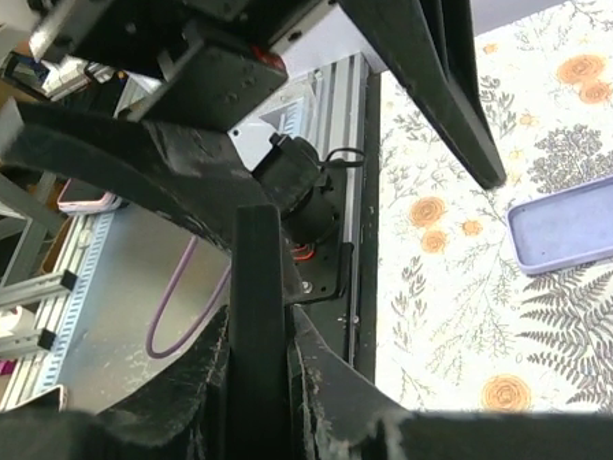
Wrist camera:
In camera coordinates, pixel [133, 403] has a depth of 7.8 centimeters.
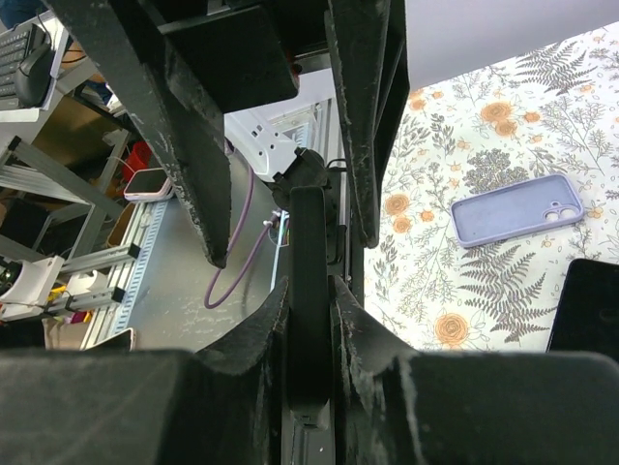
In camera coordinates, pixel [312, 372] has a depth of 10.3 centimeters.
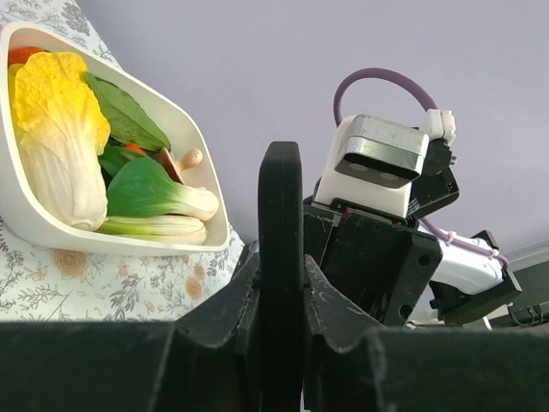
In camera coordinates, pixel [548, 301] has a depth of 93.2 centimeters.
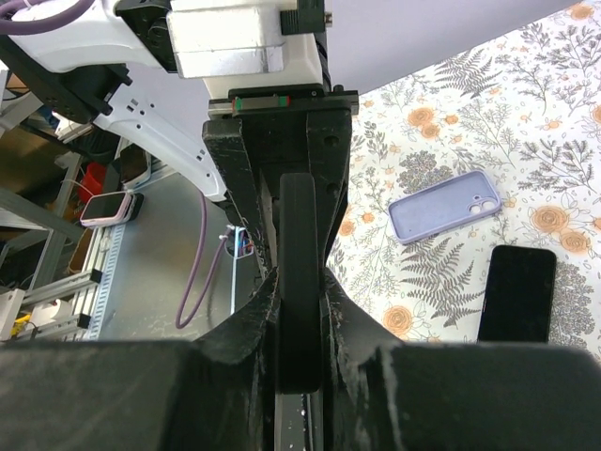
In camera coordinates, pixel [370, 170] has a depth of 64.4 centimeters.
